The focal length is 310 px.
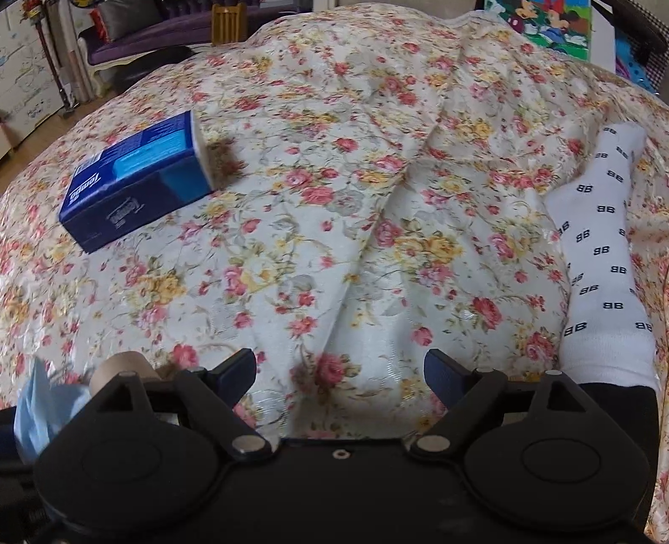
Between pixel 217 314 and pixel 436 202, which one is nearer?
pixel 217 314

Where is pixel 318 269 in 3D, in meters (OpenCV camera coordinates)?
(-0.011, -0.002, 0.219)

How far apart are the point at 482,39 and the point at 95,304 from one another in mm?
643

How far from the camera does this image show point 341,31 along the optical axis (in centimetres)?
39.0

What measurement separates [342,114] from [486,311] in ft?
0.905

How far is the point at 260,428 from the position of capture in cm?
16.3

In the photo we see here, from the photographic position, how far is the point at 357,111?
1.125 ft

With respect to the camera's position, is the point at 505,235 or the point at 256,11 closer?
the point at 505,235

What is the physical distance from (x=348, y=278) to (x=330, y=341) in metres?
0.046

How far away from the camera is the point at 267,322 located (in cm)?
19.9

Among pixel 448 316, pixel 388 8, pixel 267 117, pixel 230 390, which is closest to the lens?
pixel 230 390

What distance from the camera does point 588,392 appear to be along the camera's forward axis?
0.142 metres

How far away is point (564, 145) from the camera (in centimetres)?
29.1

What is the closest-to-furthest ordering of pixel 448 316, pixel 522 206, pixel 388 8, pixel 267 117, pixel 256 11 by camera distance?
pixel 448 316 < pixel 522 206 < pixel 267 117 < pixel 388 8 < pixel 256 11

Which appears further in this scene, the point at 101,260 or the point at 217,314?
the point at 101,260

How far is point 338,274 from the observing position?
215 millimetres

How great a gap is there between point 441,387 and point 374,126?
29.6 centimetres

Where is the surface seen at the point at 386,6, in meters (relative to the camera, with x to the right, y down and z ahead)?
(0.108, -0.579, 0.499)

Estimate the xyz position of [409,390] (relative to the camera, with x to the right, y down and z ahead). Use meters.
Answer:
(0.044, 0.070, 0.174)

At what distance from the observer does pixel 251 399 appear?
17.3cm

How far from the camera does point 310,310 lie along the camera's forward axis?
20.3 centimetres

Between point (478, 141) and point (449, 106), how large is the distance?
0.208 ft

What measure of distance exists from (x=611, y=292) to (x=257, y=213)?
0.971 feet
